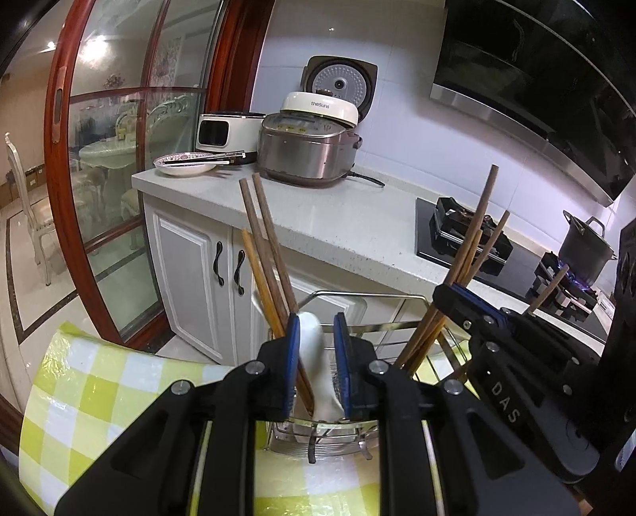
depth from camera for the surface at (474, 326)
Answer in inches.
4.4 in.
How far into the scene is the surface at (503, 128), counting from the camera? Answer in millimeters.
Estimated at 558 mm.
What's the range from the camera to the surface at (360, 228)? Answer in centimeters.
About 47.5 cm.
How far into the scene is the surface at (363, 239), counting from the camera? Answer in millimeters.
Its depth is about 436 mm.
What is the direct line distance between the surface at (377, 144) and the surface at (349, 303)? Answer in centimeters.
My estimate is 64.3 cm.
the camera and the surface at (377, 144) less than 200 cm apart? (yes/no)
yes
